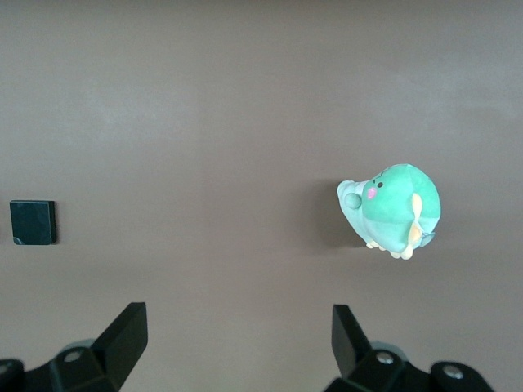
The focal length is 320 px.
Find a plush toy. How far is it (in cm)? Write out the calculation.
Pixel: (393, 208)
Endpoints: (380, 173), (407, 259)
Span in the image = sqrt((407 - 380)**2 + (259 - 173)**2) = 90 px
True span ~ 12.4 cm
Distance from the camera = focal length * true span / span in the image = 320 * 12.4 / 90 = 44.1 cm
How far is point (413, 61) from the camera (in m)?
0.561
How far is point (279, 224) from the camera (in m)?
0.602
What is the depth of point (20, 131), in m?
0.579
